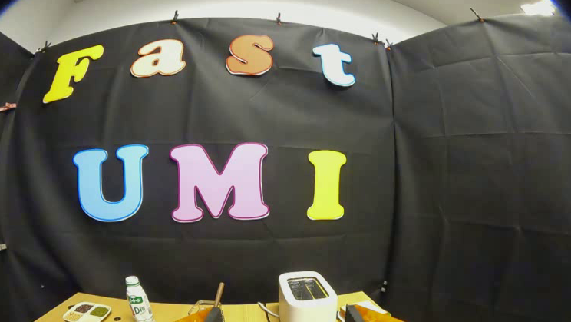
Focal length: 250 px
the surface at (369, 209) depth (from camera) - 1019 mm
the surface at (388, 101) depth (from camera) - 1142 mm
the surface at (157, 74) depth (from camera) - 889 mm
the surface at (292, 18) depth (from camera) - 1131 mm
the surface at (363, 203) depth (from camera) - 1016 mm
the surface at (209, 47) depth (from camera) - 969 mm
